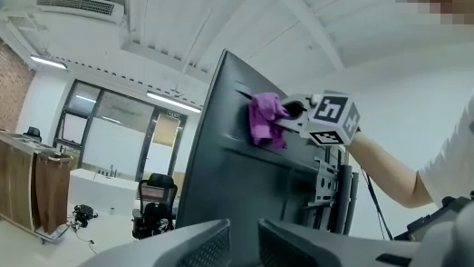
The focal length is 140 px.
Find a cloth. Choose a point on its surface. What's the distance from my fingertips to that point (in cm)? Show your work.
Where the fingertips would meet: at (254, 211), depth ≈ 11.0 cm
Cloth: at (266, 108), depth ≈ 32.0 cm
Forward = object depth − fingertip depth = 32.0 − 11.0 = 21.0 cm
Right of the fingertips ≈ 4.2 cm
Down from the fingertips ≈ -15.2 cm
Straight-line distance = √(forward² + right² + down²) = √(21.0² + 4.2² + (-15.2)²) = 26.3 cm
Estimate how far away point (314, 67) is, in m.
2.016
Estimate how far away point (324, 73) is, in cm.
200.7
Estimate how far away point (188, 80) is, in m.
2.758
